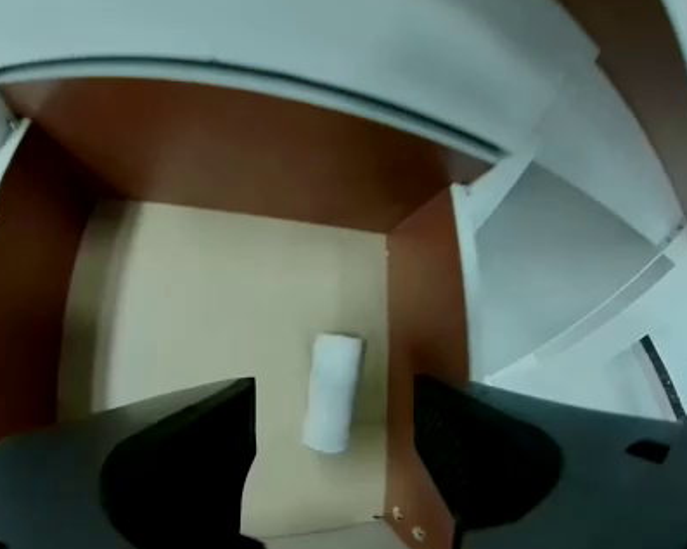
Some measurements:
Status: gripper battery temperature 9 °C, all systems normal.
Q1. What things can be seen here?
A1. An open drawer, a white cylindrical object, two dark gripper fingers and some white and grey furniture panels.

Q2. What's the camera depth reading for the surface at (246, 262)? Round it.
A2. 24cm, roughly.

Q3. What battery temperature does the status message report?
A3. 9 °C

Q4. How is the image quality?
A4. The picture is somewhat soft and blurry, with fairly dim lighting.

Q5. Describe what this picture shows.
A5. A gripper's two dark fingers are above an open drawer with reddish-brown sides and a pale bottom, which holds a single white cylindrical object.

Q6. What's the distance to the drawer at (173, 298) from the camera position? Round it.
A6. Roughly 21cm.

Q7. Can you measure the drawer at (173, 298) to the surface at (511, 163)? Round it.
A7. Somewhere around 29cm.

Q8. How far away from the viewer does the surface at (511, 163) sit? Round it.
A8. It's 15cm away.

